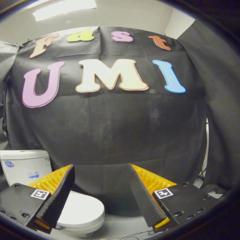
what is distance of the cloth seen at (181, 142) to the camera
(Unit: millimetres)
414 millimetres
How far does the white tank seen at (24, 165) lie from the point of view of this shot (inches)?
14.8 inches
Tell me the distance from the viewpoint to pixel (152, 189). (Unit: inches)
3.1 inches
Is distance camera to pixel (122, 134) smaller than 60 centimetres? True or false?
True
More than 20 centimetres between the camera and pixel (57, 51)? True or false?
True
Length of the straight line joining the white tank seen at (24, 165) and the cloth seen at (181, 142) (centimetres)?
80.7 centimetres
